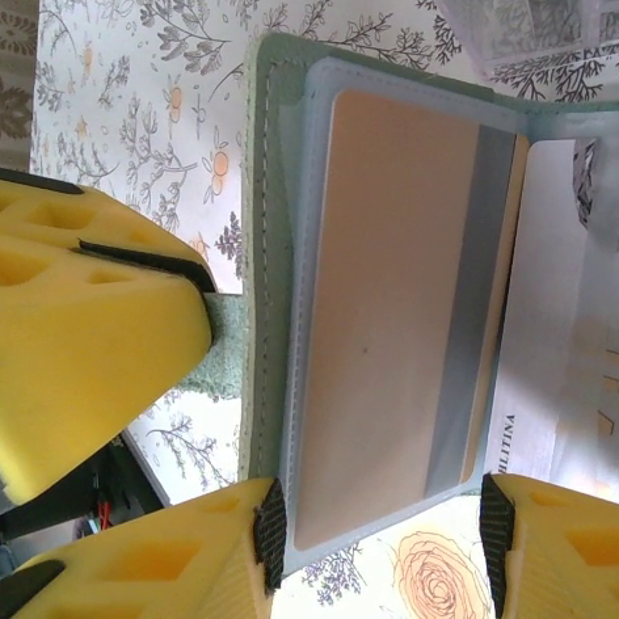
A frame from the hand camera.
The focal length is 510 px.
| planar TCP move to the flat grey-green folding card holder at column 266, row 252 (mm) | 19 left, then 45 up |
| the flat grey-green folding card holder at column 266, row 252 forward separation from fingertips along the approach axis (mm) | 8 |
